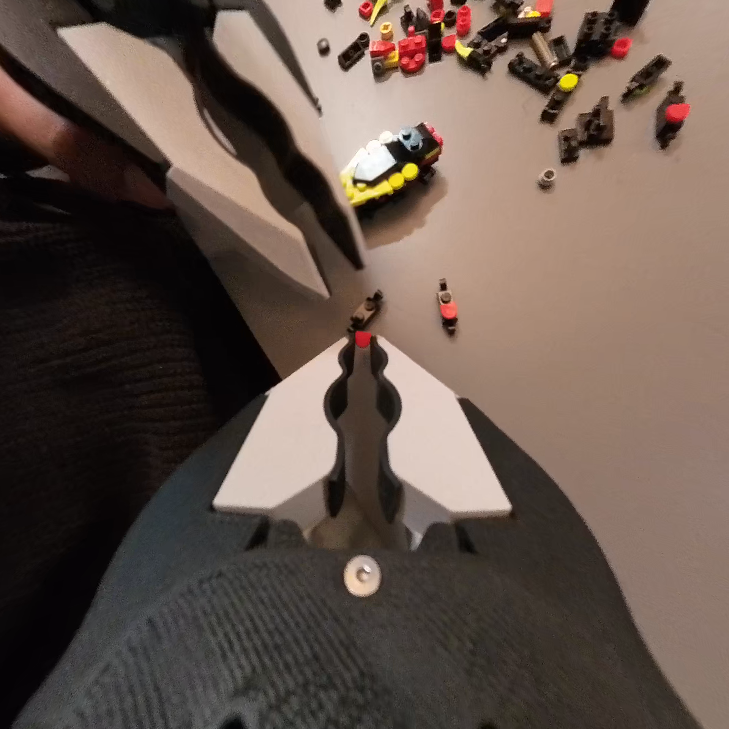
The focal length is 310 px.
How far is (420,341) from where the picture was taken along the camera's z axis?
16.3cm

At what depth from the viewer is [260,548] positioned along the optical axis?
6.1 centimetres

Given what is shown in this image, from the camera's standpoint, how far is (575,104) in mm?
163

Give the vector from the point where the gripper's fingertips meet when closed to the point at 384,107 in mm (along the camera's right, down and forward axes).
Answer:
(12, -143, 34)

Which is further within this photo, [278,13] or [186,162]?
[278,13]

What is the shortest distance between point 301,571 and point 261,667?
0.039 ft

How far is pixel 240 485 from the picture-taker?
6.8cm

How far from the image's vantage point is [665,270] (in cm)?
14.4

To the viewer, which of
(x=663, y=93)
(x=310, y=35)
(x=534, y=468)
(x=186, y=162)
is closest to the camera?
(x=534, y=468)

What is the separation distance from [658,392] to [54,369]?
0.263 m

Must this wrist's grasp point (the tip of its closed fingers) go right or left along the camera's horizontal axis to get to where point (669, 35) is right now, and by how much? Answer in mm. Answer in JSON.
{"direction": "right", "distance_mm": 157}

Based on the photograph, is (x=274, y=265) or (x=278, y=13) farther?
(x=278, y=13)

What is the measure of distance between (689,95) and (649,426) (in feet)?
0.545

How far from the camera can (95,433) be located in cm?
13.3

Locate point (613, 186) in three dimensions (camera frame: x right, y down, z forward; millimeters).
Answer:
(125, -90, 154)

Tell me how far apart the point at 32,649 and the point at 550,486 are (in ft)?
0.599

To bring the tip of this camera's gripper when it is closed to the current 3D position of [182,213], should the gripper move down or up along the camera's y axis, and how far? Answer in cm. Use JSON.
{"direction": "up", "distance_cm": 8.5}

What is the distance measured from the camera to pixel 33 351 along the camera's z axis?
12.6 cm

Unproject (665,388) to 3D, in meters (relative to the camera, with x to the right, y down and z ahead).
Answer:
(0.135, 0.011, 0.138)

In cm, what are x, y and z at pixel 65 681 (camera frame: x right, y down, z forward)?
(-4.1, 4.4, 4.2)

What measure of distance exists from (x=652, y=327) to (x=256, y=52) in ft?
0.665

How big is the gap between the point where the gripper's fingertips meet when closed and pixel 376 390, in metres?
0.032

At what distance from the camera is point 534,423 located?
0.147m

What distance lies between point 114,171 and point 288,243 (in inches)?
3.51

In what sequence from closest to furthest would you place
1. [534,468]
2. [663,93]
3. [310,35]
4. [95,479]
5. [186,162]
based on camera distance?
[534,468] → [186,162] → [95,479] → [663,93] → [310,35]

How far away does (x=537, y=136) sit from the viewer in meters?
0.166

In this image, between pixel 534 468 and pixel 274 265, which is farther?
pixel 274 265
